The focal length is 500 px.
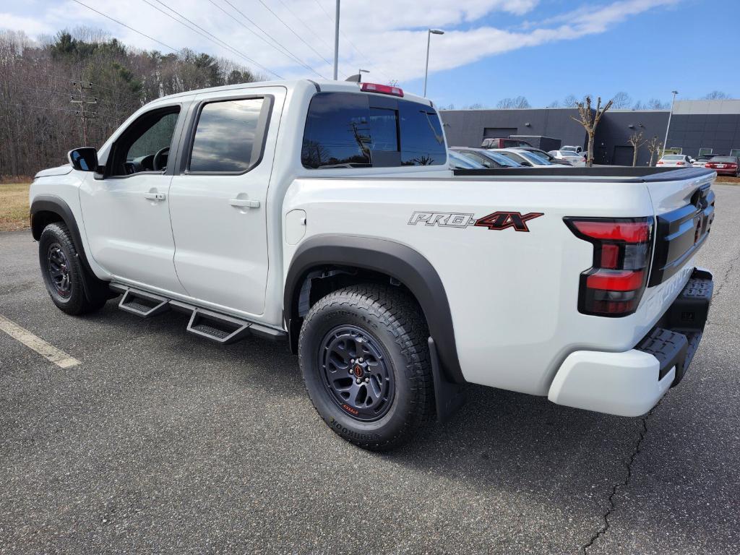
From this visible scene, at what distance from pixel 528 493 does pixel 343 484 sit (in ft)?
2.85

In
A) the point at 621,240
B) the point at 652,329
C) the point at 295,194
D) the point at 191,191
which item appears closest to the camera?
the point at 621,240

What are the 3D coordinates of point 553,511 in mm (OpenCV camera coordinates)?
(812, 1036, 2209)

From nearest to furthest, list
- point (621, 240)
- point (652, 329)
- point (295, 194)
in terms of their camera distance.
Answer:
point (621, 240) → point (652, 329) → point (295, 194)

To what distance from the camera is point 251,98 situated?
10.0 ft

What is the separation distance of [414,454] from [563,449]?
0.81 meters

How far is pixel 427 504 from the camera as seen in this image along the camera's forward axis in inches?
88.4

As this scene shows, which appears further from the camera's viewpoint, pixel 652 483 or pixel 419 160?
pixel 419 160

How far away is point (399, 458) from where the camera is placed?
2598 mm

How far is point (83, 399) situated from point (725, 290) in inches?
262

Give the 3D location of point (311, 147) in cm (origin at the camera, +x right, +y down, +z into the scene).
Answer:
(-34, -76, 292)

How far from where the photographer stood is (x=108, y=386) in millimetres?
3309

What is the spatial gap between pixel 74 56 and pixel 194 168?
56.5m

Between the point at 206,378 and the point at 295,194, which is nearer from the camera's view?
the point at 295,194

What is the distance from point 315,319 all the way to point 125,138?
2454 millimetres

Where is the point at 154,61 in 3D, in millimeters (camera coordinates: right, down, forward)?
(-23487, -23566, 54281)

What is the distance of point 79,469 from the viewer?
8.04ft

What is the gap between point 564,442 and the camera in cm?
274

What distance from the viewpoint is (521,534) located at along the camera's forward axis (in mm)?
2072

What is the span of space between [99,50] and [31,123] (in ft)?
51.0

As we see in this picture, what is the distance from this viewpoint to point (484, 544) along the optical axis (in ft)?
6.61

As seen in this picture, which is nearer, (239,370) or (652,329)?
(652,329)

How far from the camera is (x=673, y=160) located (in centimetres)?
3288
